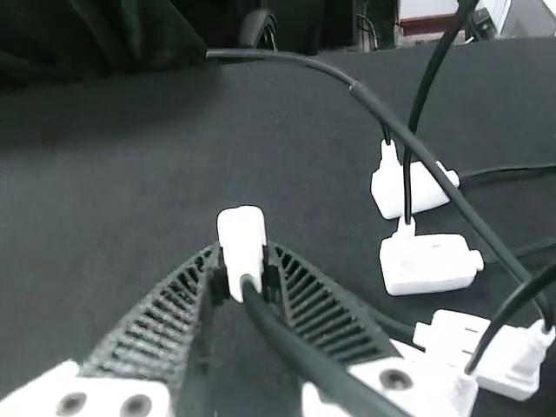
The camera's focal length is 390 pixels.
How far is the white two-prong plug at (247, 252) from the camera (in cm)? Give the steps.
Actual size ≈ 1.3 cm
Edge pixels: (223, 256), (263, 251)
Size in pixels = √((263 - 223)² + (256 - 251)²) = 40 px
Depth = focal length × actual size / size in pixels = 390 × 1.3 / 40 = 12.7 cm
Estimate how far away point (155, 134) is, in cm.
37.5
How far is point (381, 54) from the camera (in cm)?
38.6
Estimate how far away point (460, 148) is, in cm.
29.5
